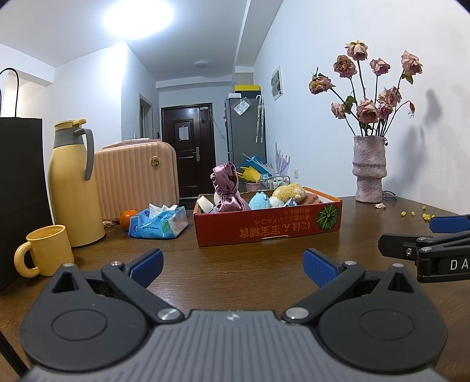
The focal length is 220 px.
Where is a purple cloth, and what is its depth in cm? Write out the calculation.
Pixel: (224, 178)
Edges: (218, 165), (234, 211)
Size in pixels = √((234 - 218)² + (211 - 165)²) = 49 px
True size ≈ 9.6 cm
Distance from the camera = focal length · true size / size in pixels = 220 · 9.6 / 49 = 43.1 cm
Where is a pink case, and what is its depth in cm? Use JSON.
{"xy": [136, 174], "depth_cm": 60.1}
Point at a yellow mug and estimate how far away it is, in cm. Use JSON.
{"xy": [48, 244], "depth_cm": 28.6}
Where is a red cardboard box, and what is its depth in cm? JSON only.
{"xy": [252, 226], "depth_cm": 44.3}
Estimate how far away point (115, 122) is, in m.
2.494
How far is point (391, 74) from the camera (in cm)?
66.4
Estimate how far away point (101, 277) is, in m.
0.080
